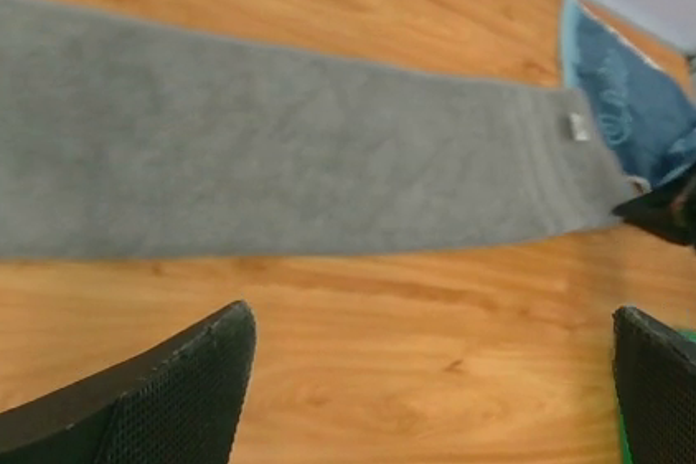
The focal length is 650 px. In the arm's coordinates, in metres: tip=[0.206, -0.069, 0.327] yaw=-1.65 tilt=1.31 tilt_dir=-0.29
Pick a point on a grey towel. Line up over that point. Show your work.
Grey towel: pixel (65, 131)
Spot straight below the gripper: (116, 422)
Offset right in the image ≈ -0.063 m
Offset up in the image ≈ 0.176 m
Image right, in the arm's axes = (cos(yaw), sin(yaw)) = (cos(-1.65), sin(-1.65)) = (-0.079, -0.997)
Image up, in the arm's axes = (-sin(yaw), cos(yaw)) = (0.997, -0.079)
Move = offset right * image right + offset up * image up = -0.063 * (-0.079, -0.997) + 0.176 * (0.997, -0.079) = (0.180, 0.049) m
Goal = tip + move = (0.206, -0.069) + (0.180, 0.049) = (0.386, -0.020) m
Distance to move = sqrt(0.180^2 + 0.049^2) = 0.187 m
Lined up before the move (within 0.02 m)? 0.187 >= 0.02, so no
